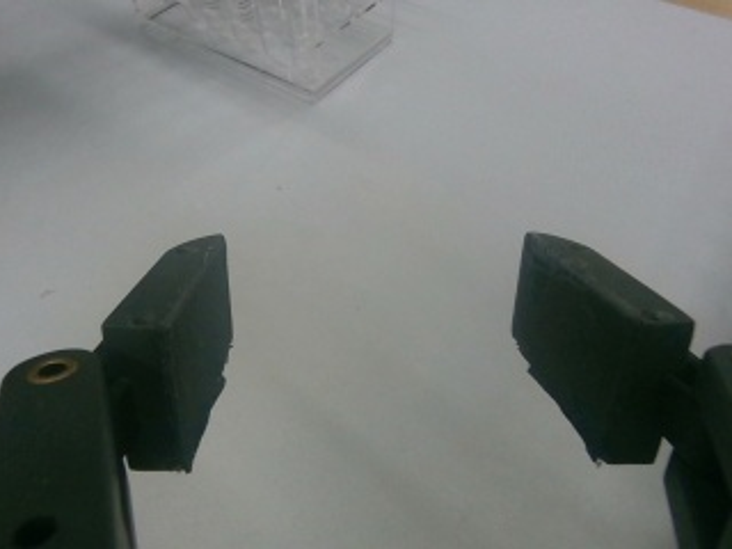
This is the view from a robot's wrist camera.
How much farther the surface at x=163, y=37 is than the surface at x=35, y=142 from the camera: 6.2 cm.
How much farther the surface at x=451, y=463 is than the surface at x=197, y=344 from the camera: 9.0 cm.
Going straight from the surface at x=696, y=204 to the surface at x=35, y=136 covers 33.8 cm.
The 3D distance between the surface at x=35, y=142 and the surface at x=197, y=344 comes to 24.8 cm.
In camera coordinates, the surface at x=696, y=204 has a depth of 23.9 cm.
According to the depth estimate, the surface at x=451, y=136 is 26.5 cm from the camera.
